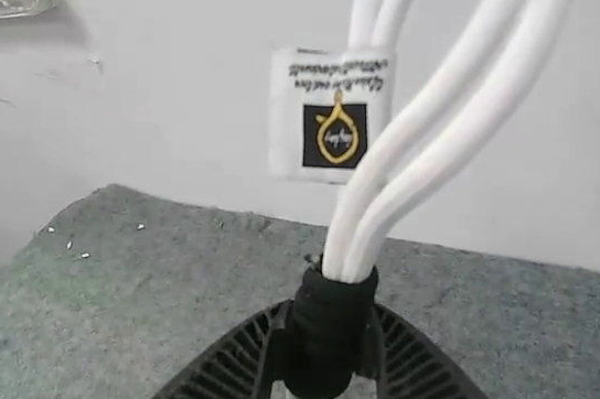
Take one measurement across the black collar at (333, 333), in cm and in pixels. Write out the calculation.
Actual size ≈ 1.9 cm
Edge pixels: (286, 322), (363, 340)
Apparent size = √((363 − 286)² + (340 − 322)²) = 79 px
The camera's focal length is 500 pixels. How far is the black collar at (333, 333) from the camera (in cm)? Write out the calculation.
Distance from the camera = focal length × actual size ÷ apparent size = 500 × 1.9 ÷ 79 = 12.0 cm
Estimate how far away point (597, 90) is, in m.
0.33
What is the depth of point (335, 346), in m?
0.12
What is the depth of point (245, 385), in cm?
9.4
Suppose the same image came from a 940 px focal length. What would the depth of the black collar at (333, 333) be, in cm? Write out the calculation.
Distance from the camera = focal length × actual size ÷ apparent size = 940 × 1.9 ÷ 79 = 22.6 cm
